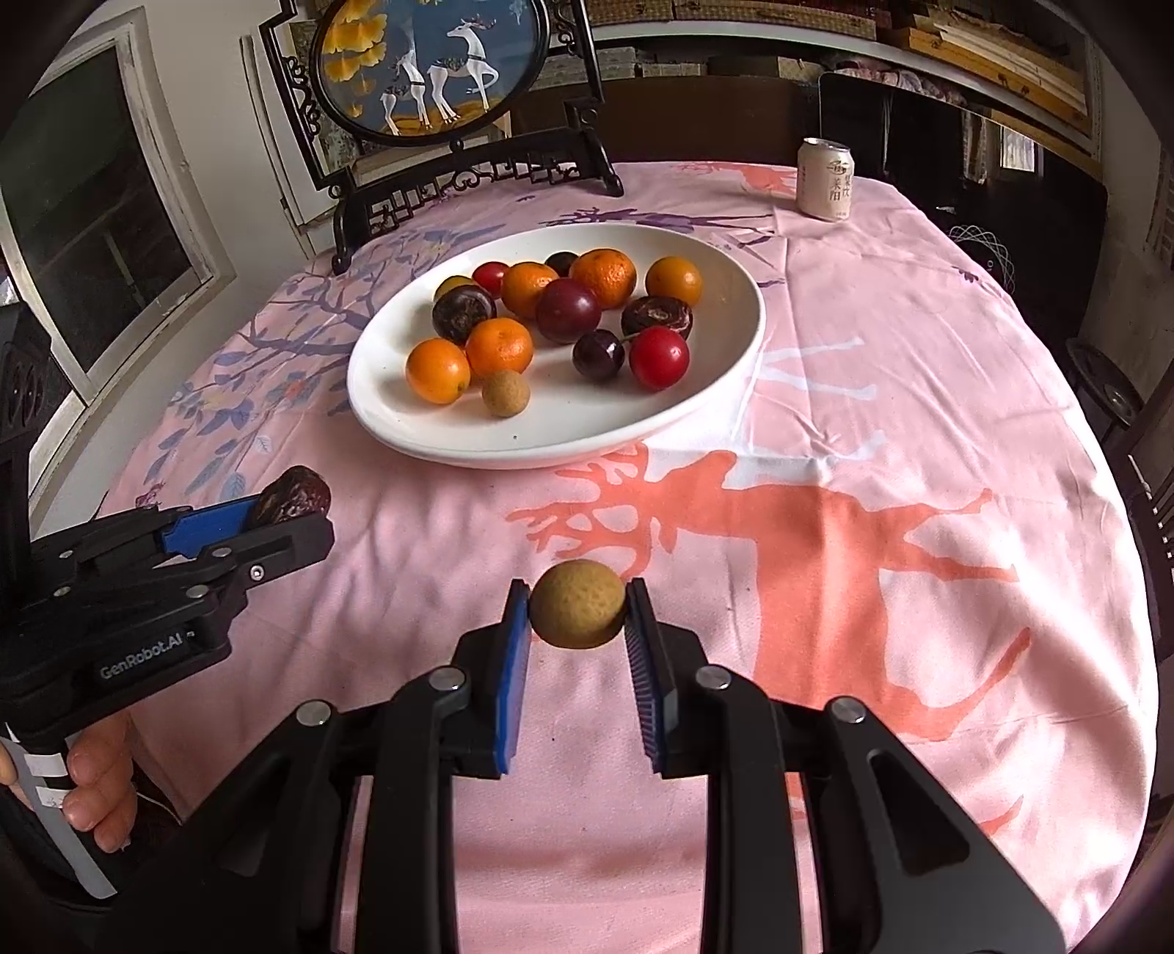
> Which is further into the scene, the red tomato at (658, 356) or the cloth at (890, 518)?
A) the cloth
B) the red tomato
B)
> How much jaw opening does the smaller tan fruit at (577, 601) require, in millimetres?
25 millimetres
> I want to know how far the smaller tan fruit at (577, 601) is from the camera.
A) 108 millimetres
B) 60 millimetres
A)
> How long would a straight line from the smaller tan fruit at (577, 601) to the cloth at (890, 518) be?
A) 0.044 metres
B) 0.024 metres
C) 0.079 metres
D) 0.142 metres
D)
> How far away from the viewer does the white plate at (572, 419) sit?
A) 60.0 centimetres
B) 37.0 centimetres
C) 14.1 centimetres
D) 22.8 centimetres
D)
